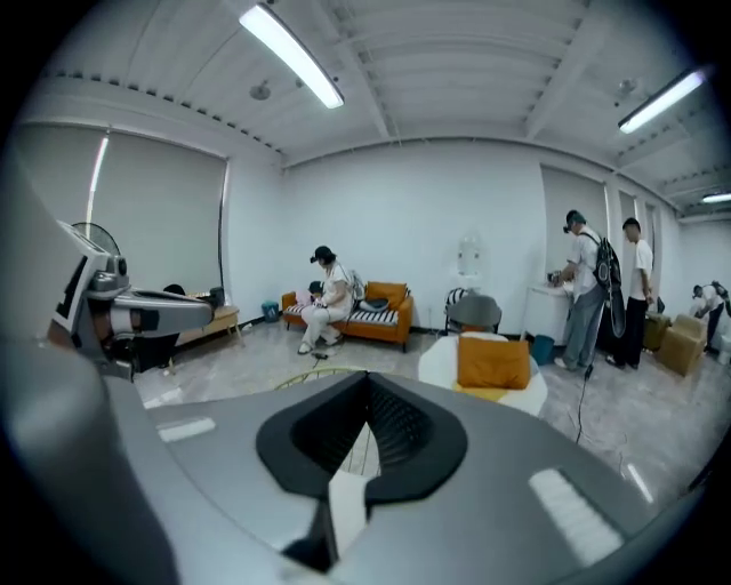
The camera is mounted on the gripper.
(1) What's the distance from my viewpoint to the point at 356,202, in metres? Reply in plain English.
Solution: The camera's distance to the point at 356,202 comes out to 2.40 m.
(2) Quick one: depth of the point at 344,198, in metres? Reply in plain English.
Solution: The distance between the lens and the point at 344,198 is 2.44 m.
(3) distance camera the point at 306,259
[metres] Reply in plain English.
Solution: Looking through the camera, the point at 306,259 is about 2.82 m away.
